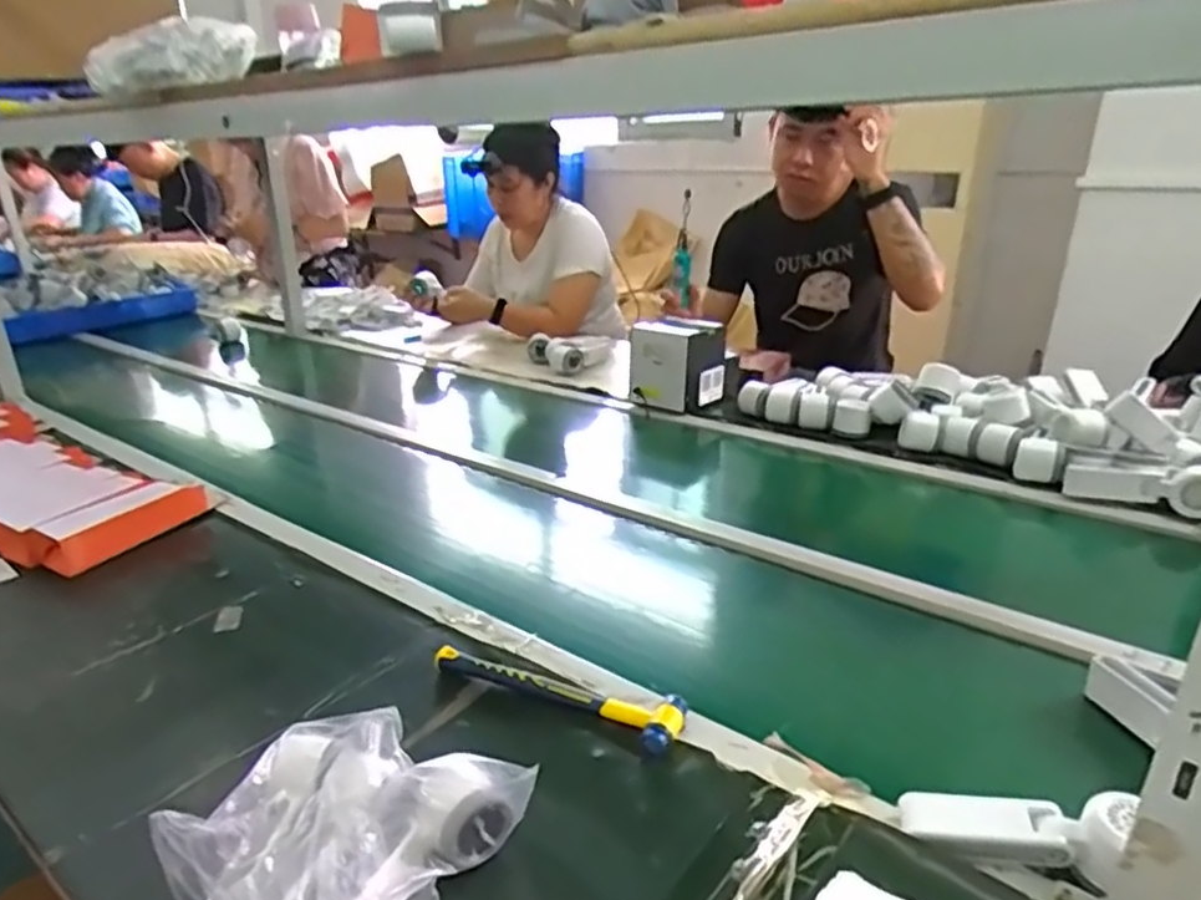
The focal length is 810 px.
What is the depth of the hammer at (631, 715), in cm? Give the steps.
Opposite edges: (440, 668), (685, 723)
Actual span parallel to the image plane ≈ 23.3 cm
Span in the image = √((685 − 440)² + (723 − 668)²) = 251 px
Distance from the camera = focal length × actual span / span in the image = 810 × 23.3 / 251 = 75.2 cm
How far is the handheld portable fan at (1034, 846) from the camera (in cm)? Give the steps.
Opposite edges: (902, 794), (1124, 851)
Actual span parallel to the image plane ≈ 15.8 cm
Span in the image = √((1124 − 902)² + (851 − 794)²) = 229 px
Distance from the camera = focal length × actual span / span in the image = 810 × 15.8 / 229 = 55.9 cm
